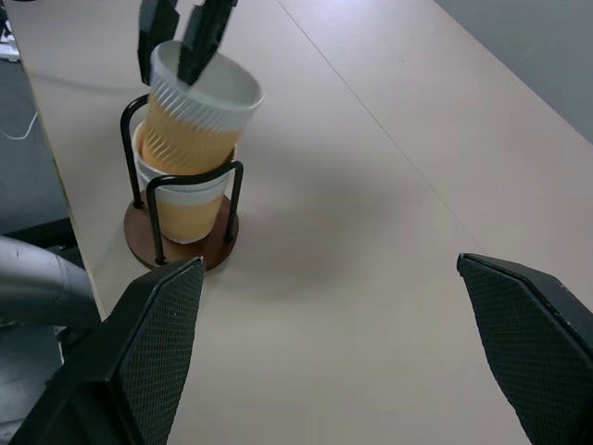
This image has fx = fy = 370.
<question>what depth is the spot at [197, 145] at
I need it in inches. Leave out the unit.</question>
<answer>9.1</answer>
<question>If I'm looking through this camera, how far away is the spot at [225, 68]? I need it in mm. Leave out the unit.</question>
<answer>244</answer>
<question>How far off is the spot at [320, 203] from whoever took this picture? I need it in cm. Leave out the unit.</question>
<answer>40.3</answer>
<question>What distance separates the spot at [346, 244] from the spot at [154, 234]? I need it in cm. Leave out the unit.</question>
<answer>19.4</answer>
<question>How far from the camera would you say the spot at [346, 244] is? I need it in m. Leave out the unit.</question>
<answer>0.384</answer>
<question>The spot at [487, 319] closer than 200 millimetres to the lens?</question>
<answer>Yes</answer>
